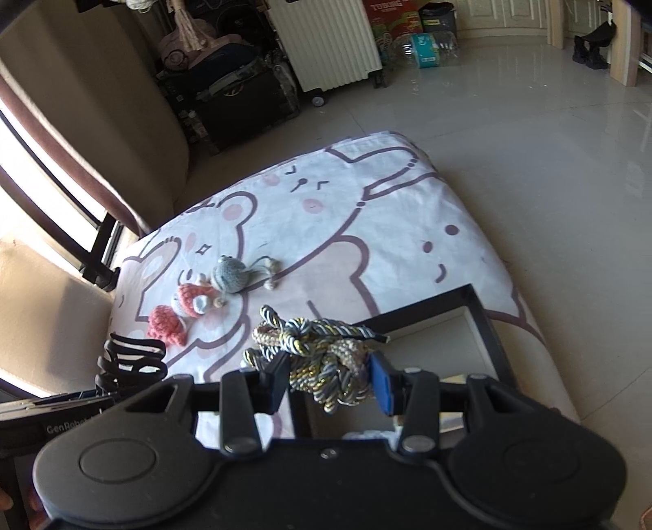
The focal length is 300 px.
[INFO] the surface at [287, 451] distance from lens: 0.055 m
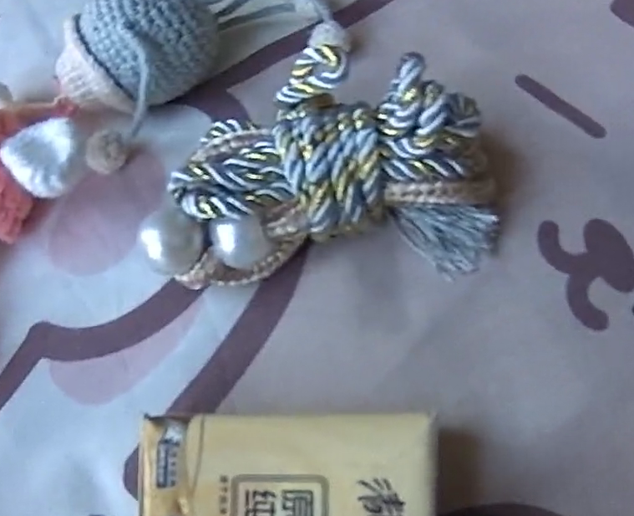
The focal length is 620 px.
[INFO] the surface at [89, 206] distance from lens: 0.204 m
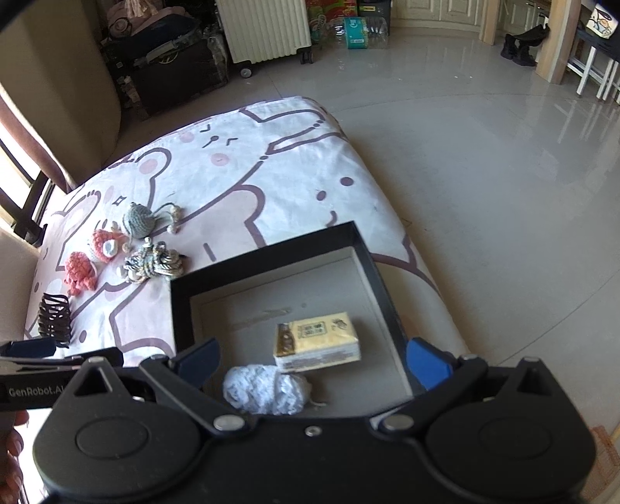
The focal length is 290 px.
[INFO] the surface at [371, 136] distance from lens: 0.693 m
